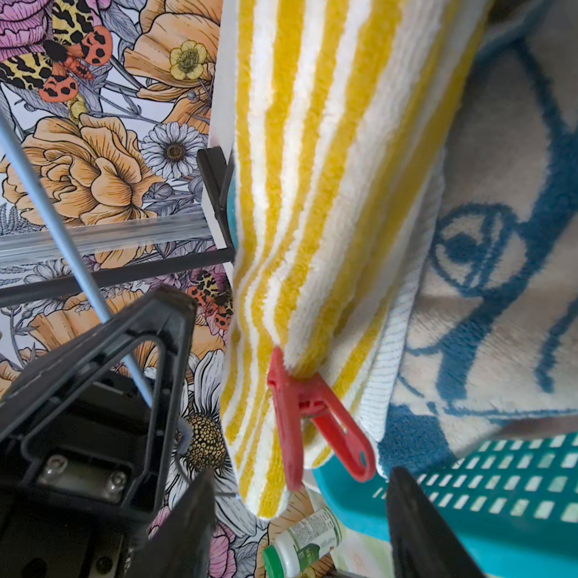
Direction to move the gripper sideways, toward the striped towel at 358,35: right.
In terms of distance from the viewer, the striped towel at 358,35 is, compared with the red clothespin at 304,398, closer.
